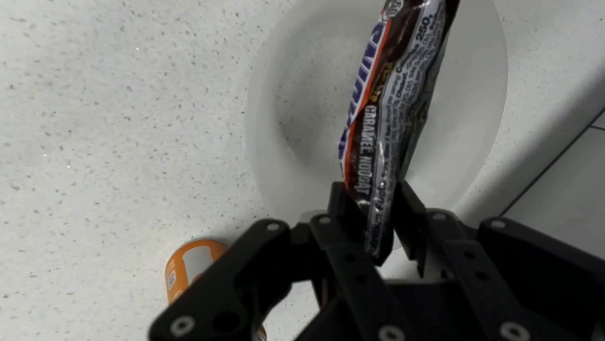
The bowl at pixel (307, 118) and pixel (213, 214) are 112 mm apart.
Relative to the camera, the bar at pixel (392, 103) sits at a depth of 138 mm.
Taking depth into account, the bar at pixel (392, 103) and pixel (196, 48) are 157 mm apart.
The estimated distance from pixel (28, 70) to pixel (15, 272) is 139 mm.
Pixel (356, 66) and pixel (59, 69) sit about 210 mm from each other.
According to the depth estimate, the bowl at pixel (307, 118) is 291 mm from the camera.
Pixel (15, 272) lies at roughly 240 mm from the camera.
